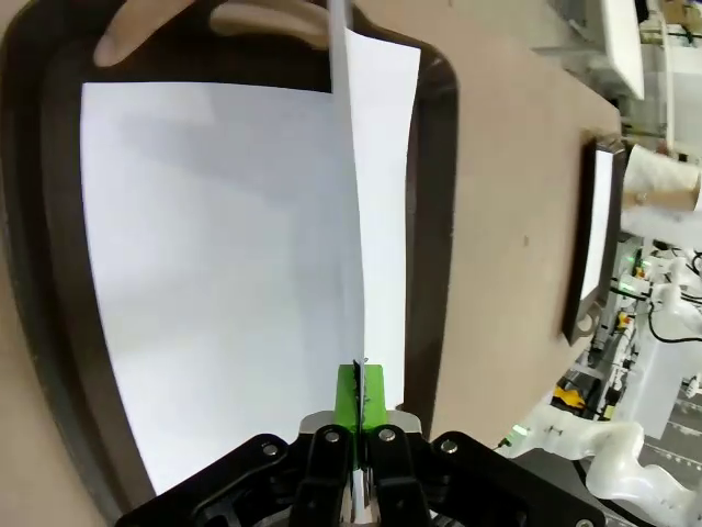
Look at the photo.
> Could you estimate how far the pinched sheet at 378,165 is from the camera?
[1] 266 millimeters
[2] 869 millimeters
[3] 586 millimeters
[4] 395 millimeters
1
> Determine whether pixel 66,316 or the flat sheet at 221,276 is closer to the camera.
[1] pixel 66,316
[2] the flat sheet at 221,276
1
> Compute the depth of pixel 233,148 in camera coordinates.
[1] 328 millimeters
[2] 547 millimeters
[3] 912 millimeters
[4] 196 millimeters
4
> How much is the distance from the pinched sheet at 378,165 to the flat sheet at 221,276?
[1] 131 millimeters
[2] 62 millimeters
1
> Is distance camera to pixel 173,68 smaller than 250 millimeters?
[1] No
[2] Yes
2
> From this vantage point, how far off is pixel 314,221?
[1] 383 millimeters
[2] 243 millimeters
2
